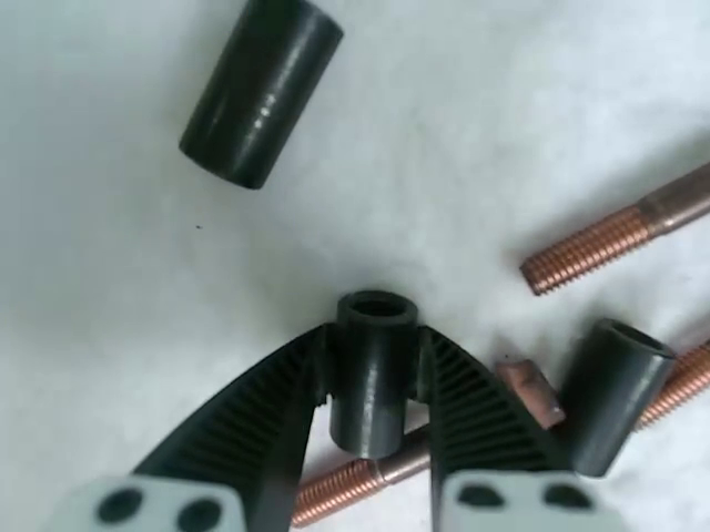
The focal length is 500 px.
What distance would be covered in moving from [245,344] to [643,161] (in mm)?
109

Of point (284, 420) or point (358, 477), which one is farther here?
point (358, 477)

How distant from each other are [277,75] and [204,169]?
2.6 centimetres

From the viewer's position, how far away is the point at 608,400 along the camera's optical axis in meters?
0.127

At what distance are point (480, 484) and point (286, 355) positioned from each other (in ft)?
0.174

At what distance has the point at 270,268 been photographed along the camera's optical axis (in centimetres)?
12.5

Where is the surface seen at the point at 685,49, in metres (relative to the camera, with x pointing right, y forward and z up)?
(0.072, 0.112, 0.049)

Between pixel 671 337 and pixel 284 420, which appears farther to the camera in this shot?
pixel 671 337

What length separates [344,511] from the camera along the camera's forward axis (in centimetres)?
15.1

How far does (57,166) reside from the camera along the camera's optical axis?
0.115 m

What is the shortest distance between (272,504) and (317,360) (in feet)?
0.115

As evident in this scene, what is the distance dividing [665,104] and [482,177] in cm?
4.5

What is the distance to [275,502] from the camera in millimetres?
92

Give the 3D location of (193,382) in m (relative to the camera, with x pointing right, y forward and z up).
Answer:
(-0.046, 0.136, -0.032)

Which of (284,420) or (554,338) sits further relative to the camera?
(554,338)

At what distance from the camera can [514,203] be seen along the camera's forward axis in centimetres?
12.1

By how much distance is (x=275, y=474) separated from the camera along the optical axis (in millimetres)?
91

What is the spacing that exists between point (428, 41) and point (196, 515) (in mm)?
100

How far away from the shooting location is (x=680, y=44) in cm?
11.2

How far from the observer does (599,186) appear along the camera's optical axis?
0.121 metres

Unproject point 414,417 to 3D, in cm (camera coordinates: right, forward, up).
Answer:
(1.4, 14.3, -4.3)
